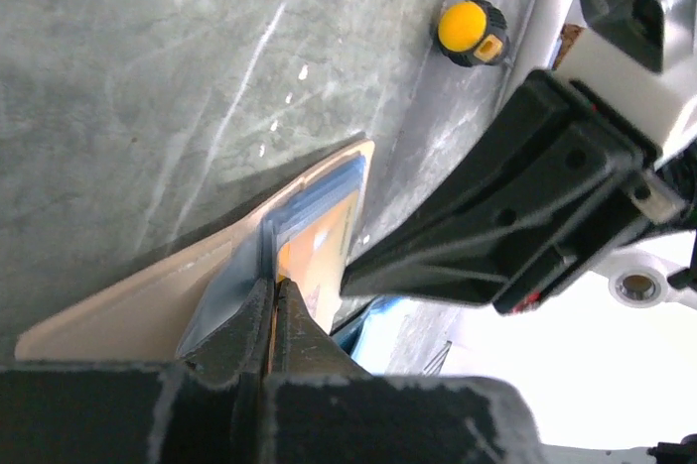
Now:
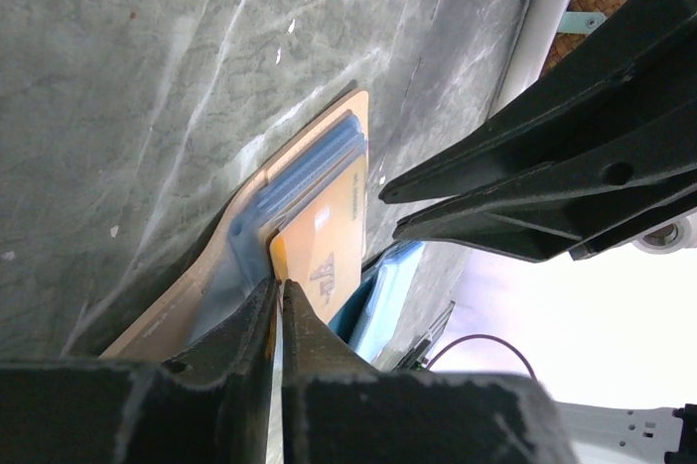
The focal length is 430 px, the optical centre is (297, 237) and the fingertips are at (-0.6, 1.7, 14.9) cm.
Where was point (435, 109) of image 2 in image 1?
[418, 171]
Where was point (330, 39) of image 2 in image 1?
[310, 130]
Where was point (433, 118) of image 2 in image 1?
[417, 179]
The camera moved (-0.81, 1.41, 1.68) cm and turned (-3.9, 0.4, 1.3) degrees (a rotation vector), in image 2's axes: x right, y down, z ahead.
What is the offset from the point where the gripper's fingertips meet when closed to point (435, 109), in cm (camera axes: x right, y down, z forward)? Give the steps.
Match in image 1: (418, 171)
Lens distortion: small
Without the rotation = (418, 171) rotated by (3.9, -0.4, -1.3) degrees = (414, 138)
Disparity in y = 138 - 109 = 29 px
Pixels from centre = 138 - 237 = -99 px
Depth = (focal length * move down - pixels from centre * move ahead) / disparity = (430 * 1.41 - (-99) * 1.68) / 29 = (606.3 - (-166.32)) / 29 = 772.62 / 29 = 26.6 cm
Right of the camera = (x - centre x) * depth / focal length = (435 - 297) * 26.6 / 430 = 8.5 cm
Down from the camera = (y - centre y) * depth / focal length = (109 - 237) * 26.6 / 430 = -7.9 cm
From the fingertips = (right, down, depth) - fingertips = (8.5, -7.9, 26.6) - (-0.6, 1.7, 14.9) = (9.1, -9.6, 11.7) cm
Would closing now pinch that exact spot? no
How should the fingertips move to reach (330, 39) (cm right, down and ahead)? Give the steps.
Match in image 1: (310, 130)
Lens distortion: small
Without the rotation = (310, 130) rotated by (3.9, -0.4, -1.3) degrees = (304, 98)
Disparity in y = 98 - 39 = 59 px
Pixels from centre = 98 - 237 = -139 px
Depth = (focal length * move down - pixels from centre * move ahead) / disparity = (430 * 1.41 - (-139) * 1.68) / 59 = (606.3 - (-233.52)) / 59 = 839.82 / 59 = 14.2 cm
Right of the camera = (x - centre x) * depth / focal length = (330 - 297) * 14.2 / 430 = 1.1 cm
Down from the camera = (y - centre y) * depth / focal length = (39 - 237) * 14.2 / 430 = -6.5 cm
From the fingertips = (right, down, depth) - fingertips = (1.1, -6.5, 14.2) - (-0.6, 1.7, 14.9) = (1.7, -8.2, -0.7) cm
Would closing now pinch that exact spot? no
